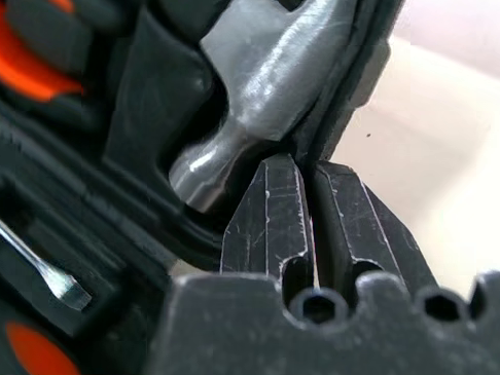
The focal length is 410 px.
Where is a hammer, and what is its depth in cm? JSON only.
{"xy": [273, 54], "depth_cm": 9.1}
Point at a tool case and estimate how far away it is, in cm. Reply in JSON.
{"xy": [83, 190], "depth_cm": 12.8}
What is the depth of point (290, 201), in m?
0.07
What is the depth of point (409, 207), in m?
0.16
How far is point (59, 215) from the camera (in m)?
0.13
